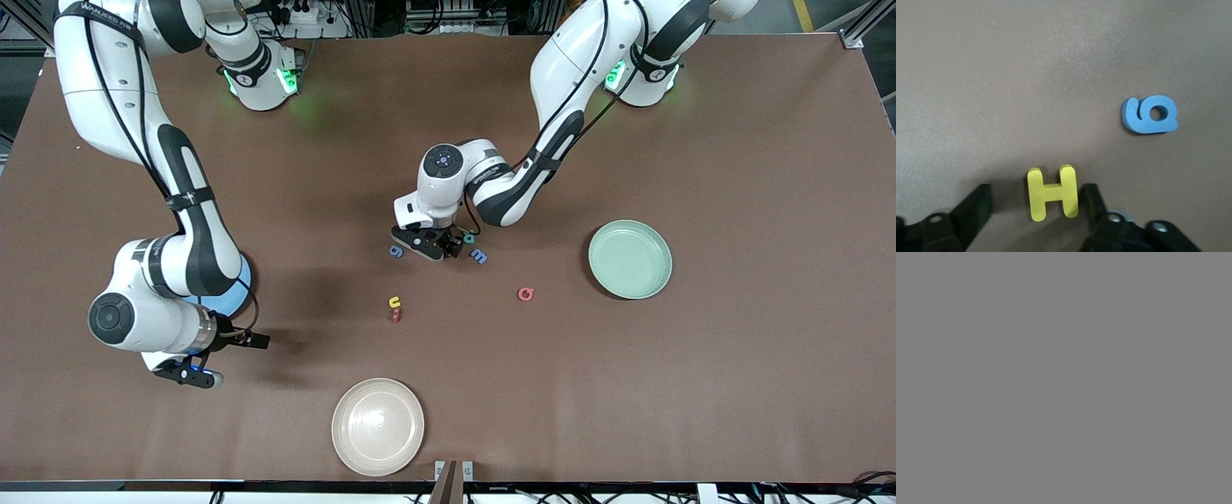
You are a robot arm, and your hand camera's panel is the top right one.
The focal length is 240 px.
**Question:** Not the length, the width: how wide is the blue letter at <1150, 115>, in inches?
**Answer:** 0.9 inches

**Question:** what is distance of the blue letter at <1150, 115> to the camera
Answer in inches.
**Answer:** 5.9 inches

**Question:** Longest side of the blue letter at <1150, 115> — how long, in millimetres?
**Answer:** 34 millimetres

